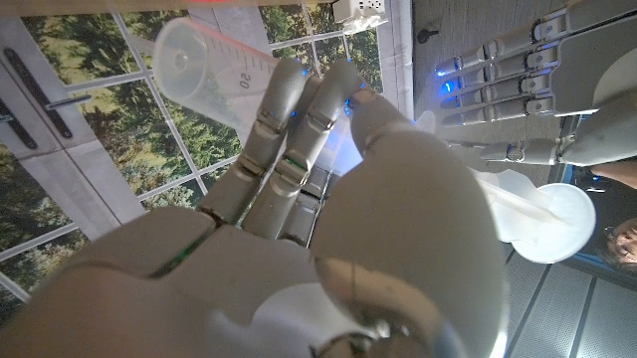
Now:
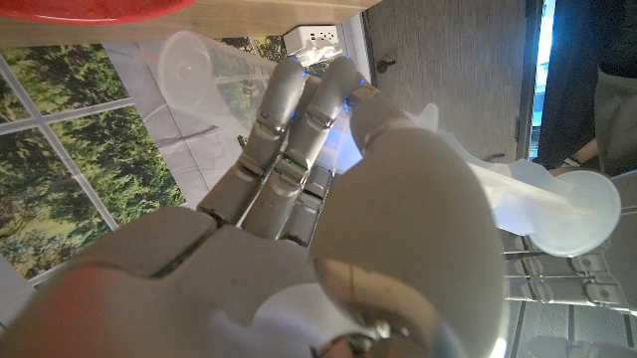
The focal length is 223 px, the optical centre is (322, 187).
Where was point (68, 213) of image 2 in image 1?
[162, 149]
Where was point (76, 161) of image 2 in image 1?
[168, 109]
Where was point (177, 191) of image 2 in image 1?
[237, 142]
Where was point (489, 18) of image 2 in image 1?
out of view
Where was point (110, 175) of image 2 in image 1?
[190, 123]
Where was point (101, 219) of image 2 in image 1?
[183, 157]
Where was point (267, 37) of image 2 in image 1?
[317, 4]
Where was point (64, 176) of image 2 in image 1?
[160, 120]
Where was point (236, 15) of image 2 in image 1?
out of view
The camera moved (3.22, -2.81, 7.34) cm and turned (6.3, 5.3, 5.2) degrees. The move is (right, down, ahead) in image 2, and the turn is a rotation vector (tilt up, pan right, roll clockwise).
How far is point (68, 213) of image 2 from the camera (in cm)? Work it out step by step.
Same point in image 1: (162, 149)
Lens distortion: small
Without the rotation = (162, 149) rotated by (-6.3, -5.3, -5.2) degrees = (128, 188)
Shift in x = 128 - 68 = 60 px
Pixels from centre = 128 - 322 = -194 px
Depth = (focal length * move right - pixels from centre * move ahead) / shift = (223 * 3.22 - (-194) * 7.34) / 60 = (718.06 - (-1423.96)) / 60 = 2142.02 / 60 = 35.7 cm
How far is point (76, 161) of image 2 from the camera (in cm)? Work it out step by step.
Same point in image 1: (168, 109)
Lens distortion: small
Without the rotation = (168, 109) rotated by (-6.3, -5.3, -5.2) degrees = (135, 147)
Shift in x = 135 - 76 = 59 px
Pixels from centre = 135 - 322 = -187 px
Depth = (focal length * move right - pixels from centre * move ahead) / shift = (223 * 3.22 - (-187) * 7.34) / 59 = (718.06 - (-1372.58)) / 59 = 2090.64 / 59 = 35.4 cm
